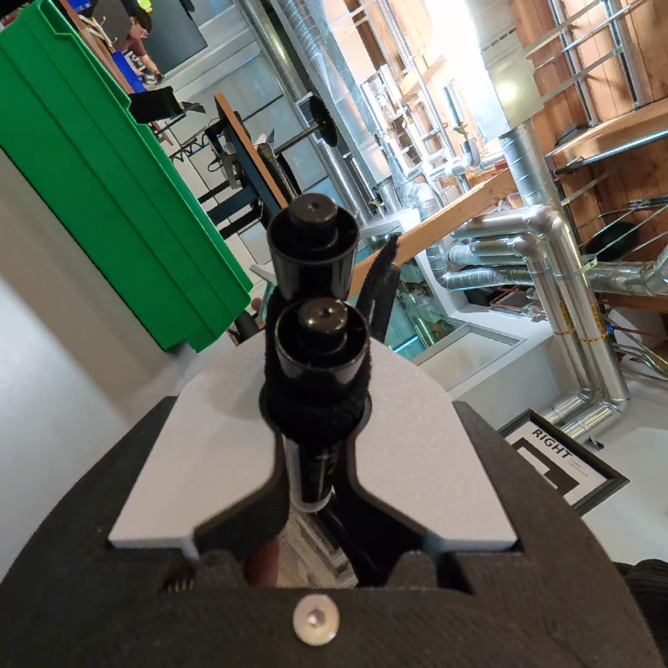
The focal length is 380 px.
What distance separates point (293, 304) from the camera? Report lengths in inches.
3.3in.

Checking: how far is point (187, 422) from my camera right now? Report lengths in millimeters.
84mm.

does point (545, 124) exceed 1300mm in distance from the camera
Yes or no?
Yes.

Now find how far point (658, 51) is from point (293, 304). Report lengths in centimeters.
347.3cm.

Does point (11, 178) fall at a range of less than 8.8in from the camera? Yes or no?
No.

